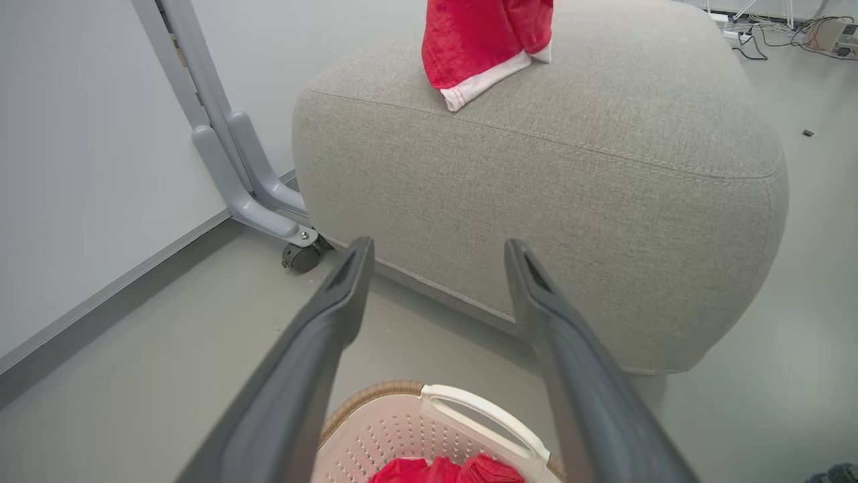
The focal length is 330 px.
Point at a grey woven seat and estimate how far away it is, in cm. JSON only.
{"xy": [536, 187], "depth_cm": 29.8}
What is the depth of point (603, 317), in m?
0.328
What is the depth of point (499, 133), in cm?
30.9
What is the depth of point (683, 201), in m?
0.256
